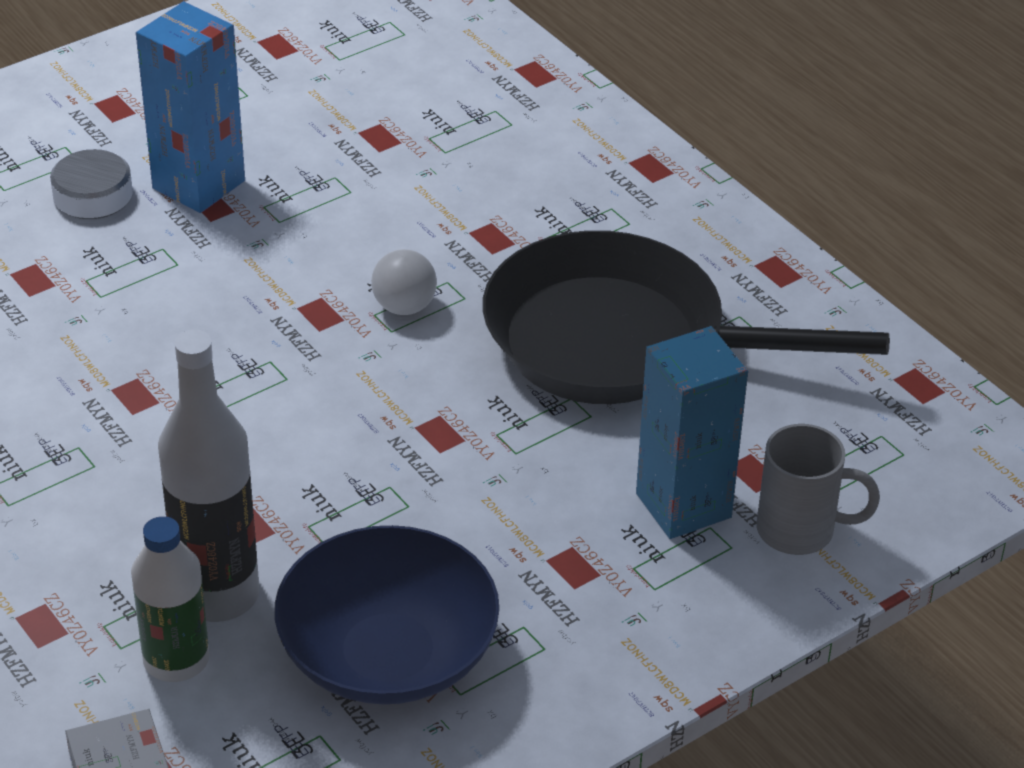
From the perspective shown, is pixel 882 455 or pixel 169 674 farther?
pixel 882 455

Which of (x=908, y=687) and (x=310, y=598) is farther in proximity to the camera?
(x=908, y=687)

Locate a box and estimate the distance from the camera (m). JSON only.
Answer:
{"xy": [690, 431], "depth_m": 2.139}

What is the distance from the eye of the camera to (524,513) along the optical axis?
2.249 metres

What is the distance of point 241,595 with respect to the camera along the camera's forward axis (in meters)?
2.134

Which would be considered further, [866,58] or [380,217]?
[866,58]

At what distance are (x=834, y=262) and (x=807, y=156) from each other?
1591 millimetres

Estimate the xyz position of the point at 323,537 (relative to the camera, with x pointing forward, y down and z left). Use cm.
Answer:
(222.2, 14.2, 17.4)

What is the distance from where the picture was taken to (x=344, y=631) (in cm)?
213.2

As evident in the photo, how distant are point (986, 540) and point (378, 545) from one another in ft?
1.856

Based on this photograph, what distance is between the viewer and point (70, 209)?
255.1cm

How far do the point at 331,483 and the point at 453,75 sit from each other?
26.47 inches

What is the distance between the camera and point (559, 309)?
2.458 metres

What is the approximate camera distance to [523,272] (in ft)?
8.087

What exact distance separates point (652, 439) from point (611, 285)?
332 millimetres

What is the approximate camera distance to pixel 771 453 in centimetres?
220.3

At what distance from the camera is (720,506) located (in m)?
2.229

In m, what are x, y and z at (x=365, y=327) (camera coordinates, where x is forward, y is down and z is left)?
(2.439, -0.057, 0.149)
